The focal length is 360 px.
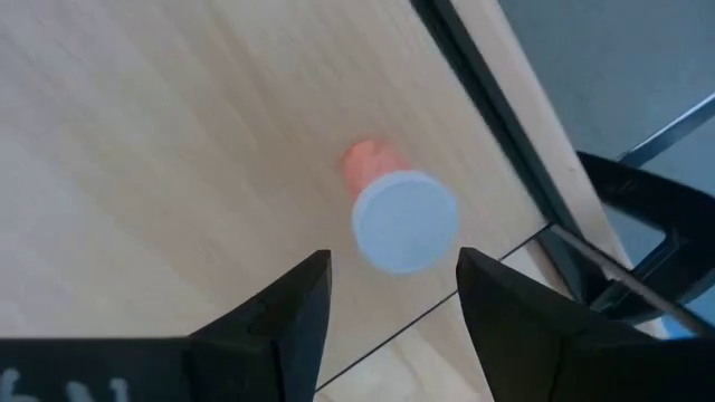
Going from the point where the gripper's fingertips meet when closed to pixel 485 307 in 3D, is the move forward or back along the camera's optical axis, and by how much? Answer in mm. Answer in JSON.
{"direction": "back", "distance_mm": 25}

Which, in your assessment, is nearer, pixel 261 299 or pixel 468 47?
pixel 261 299

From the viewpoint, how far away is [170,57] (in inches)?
5.28

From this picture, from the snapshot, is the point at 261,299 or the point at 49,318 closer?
the point at 261,299

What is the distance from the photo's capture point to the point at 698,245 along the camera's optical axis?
0.656 ft

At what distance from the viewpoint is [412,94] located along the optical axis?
151 mm

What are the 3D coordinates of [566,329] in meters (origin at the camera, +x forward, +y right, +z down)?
(0.060, 0.035, 0.021)

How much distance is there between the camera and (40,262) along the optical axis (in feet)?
0.498

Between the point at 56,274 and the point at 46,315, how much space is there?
0.072ft

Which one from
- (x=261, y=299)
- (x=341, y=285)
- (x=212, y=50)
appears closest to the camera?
(x=261, y=299)

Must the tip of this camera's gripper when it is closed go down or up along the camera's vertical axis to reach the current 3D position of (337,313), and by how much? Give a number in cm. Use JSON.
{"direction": "down", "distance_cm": 3.6}

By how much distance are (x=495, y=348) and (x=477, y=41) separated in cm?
12.7

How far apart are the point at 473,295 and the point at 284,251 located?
0.096m

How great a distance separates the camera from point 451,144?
160 mm

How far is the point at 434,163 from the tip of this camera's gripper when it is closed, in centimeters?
6.8

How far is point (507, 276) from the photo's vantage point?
83mm

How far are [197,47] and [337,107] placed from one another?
0.187 feet

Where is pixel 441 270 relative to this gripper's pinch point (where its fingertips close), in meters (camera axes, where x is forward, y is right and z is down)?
(0.070, 0.033, 0.015)

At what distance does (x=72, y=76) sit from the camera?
0.132 meters

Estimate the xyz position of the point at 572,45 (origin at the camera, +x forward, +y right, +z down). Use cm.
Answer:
(57.4, 34.9, -25.1)

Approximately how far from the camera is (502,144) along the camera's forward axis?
166mm

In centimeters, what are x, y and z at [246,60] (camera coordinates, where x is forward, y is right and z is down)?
(13.8, -4.1, -5.4)

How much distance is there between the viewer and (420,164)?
16.0 centimetres

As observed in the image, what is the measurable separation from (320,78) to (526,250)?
0.457 feet

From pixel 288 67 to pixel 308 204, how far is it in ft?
0.187

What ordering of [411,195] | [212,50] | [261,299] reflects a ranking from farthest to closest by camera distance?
[212,50]
[411,195]
[261,299]
